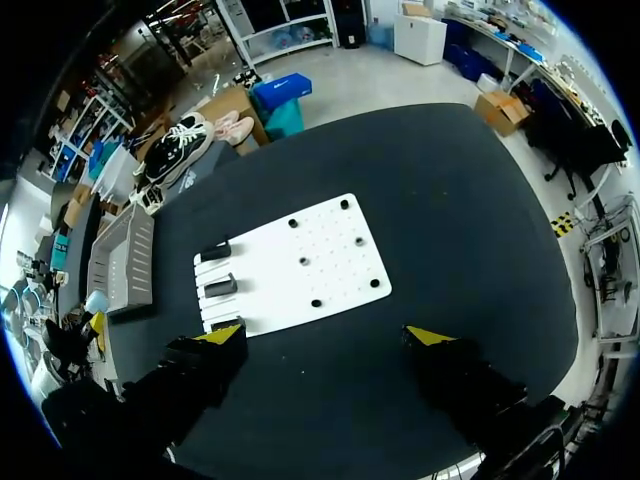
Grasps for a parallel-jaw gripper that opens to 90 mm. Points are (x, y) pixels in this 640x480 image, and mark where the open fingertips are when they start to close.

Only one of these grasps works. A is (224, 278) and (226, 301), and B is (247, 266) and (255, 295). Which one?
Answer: A

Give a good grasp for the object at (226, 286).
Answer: [[224, 276], [229, 302]]

